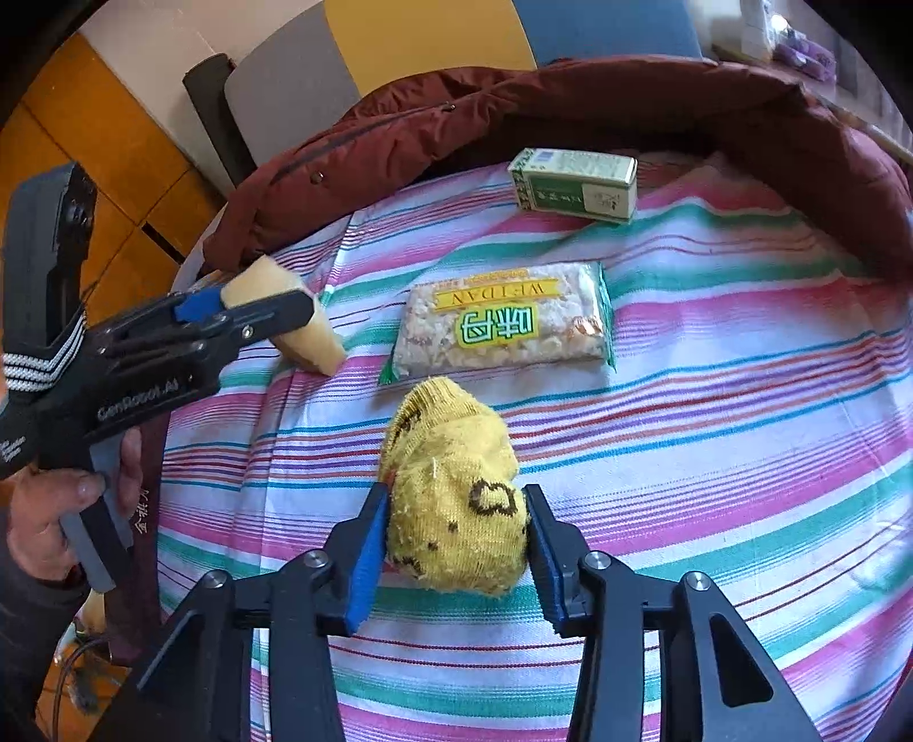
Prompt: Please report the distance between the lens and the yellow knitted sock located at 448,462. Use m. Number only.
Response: 0.097

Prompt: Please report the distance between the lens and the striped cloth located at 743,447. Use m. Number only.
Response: 0.109

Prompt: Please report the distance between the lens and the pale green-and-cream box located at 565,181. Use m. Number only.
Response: 0.160

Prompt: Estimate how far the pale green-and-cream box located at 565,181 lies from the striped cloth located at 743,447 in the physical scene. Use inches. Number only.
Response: 6.3

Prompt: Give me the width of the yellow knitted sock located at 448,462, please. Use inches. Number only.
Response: 1.4

